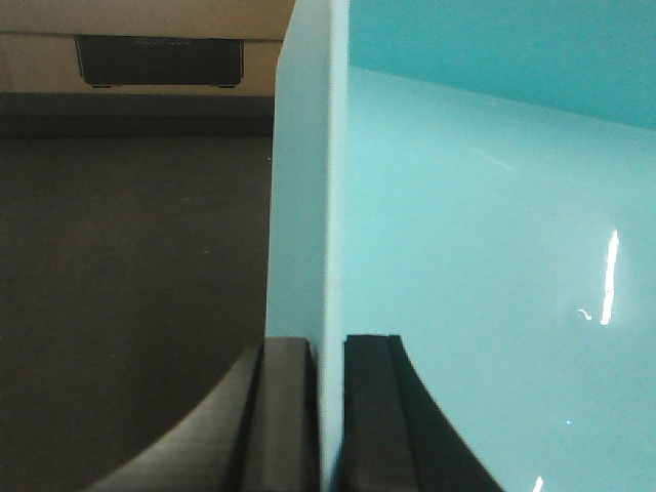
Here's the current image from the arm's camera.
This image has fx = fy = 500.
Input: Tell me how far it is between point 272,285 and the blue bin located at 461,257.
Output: approximately 8.4 centimetres
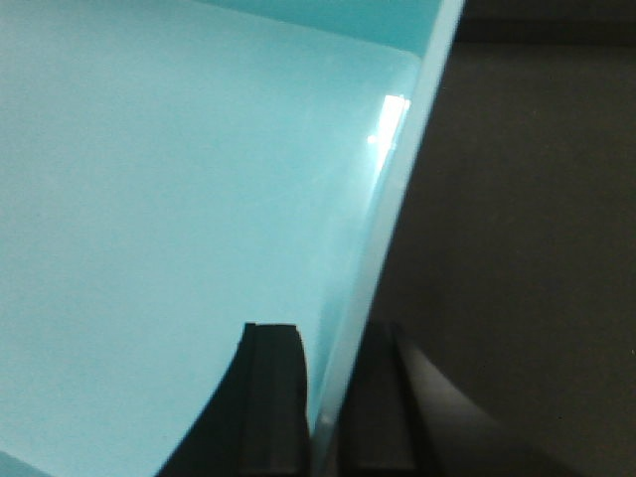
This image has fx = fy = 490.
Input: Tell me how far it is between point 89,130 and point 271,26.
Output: approximately 9.0 centimetres
